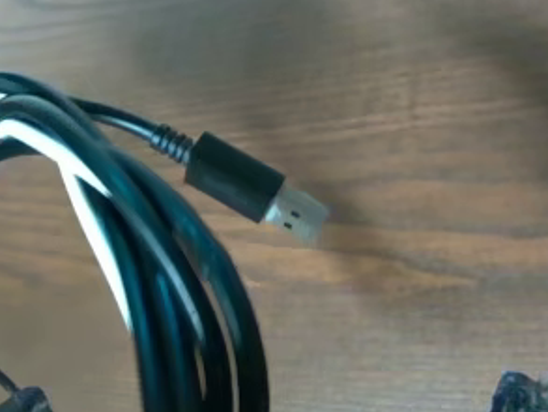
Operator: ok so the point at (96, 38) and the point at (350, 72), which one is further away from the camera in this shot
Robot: the point at (96, 38)
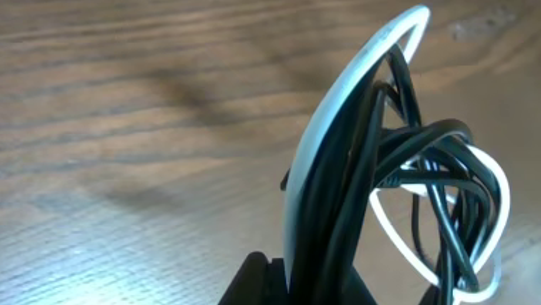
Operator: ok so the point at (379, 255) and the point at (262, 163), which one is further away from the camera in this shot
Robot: the point at (379, 255)
